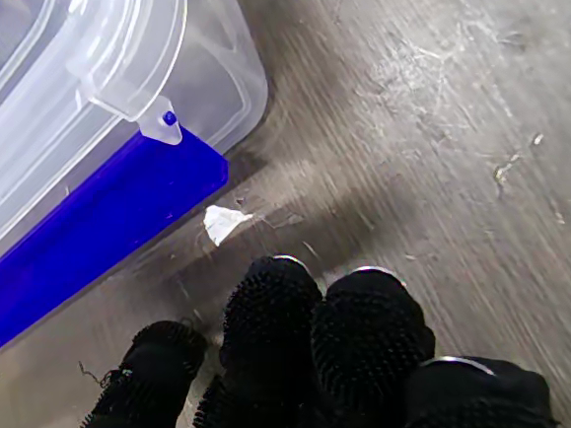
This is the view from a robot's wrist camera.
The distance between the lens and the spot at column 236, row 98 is 5.8 in.
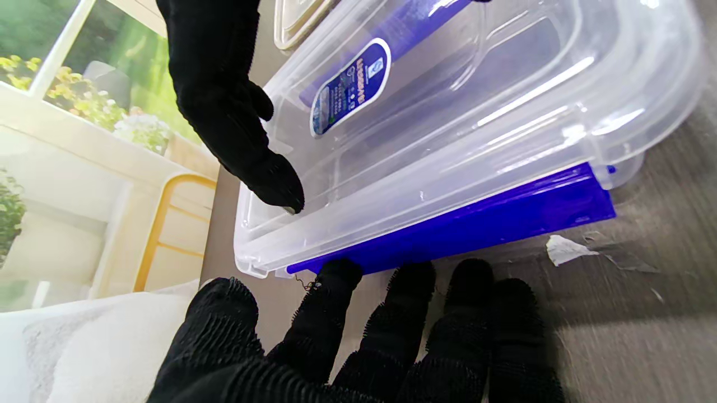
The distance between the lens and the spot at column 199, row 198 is 17.1 in.
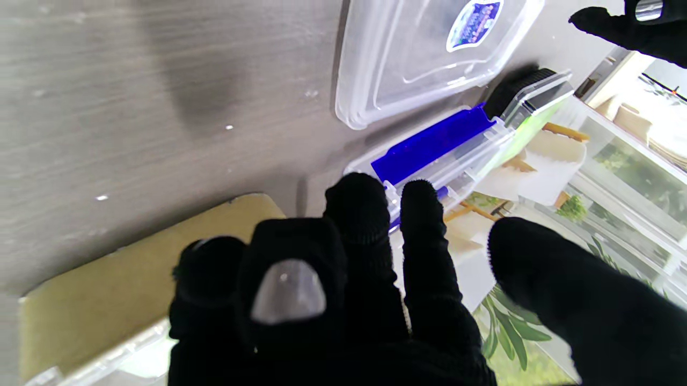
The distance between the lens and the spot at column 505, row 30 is 10.2 in.
